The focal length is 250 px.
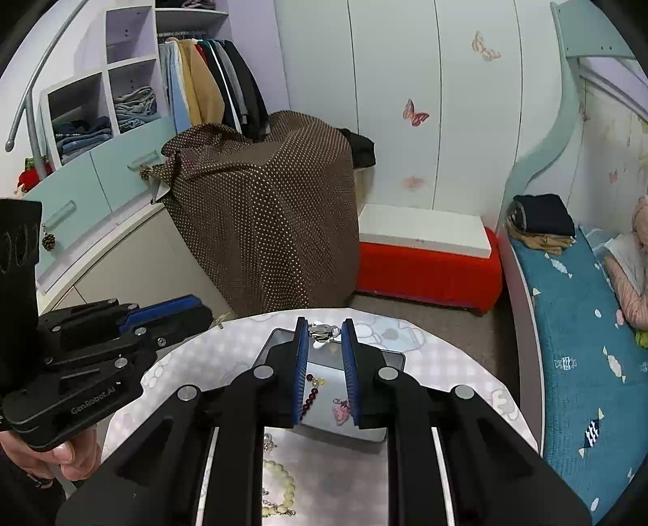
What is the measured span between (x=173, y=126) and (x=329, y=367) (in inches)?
38.89

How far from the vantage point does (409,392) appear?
0.212 feet

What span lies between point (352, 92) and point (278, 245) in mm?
863

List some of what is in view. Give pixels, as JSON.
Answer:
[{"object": "open grey metal box", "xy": [395, 360]}, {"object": "metal clasp", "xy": [323, 332]}]

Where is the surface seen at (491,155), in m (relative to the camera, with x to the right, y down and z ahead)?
(0.788, -0.508, 0.905)

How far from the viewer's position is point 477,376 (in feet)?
0.80

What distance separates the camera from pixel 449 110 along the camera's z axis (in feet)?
2.83

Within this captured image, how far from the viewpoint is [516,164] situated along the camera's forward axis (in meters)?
0.85

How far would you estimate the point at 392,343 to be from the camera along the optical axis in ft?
1.00

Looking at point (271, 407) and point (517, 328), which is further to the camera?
point (517, 328)

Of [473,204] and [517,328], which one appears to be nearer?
[517,328]

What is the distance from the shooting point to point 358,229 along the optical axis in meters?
1.04

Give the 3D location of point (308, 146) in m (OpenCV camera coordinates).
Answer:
(-0.046, -0.353, 0.696)

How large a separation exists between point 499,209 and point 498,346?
2.244 ft

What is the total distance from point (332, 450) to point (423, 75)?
1.26 metres

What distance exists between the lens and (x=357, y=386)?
73 millimetres

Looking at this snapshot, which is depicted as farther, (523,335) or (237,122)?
(237,122)

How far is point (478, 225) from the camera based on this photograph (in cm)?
104.3
